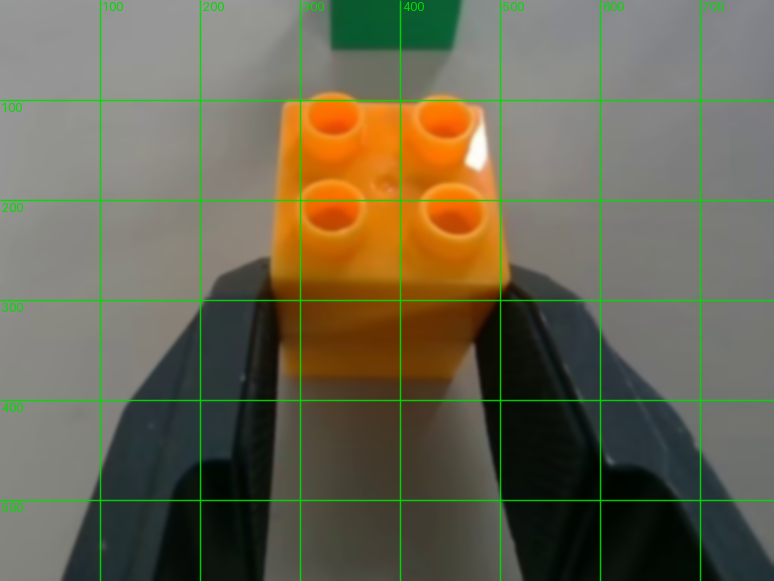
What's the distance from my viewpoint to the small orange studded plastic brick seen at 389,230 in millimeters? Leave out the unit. 85
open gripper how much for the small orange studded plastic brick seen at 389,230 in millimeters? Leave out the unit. 32
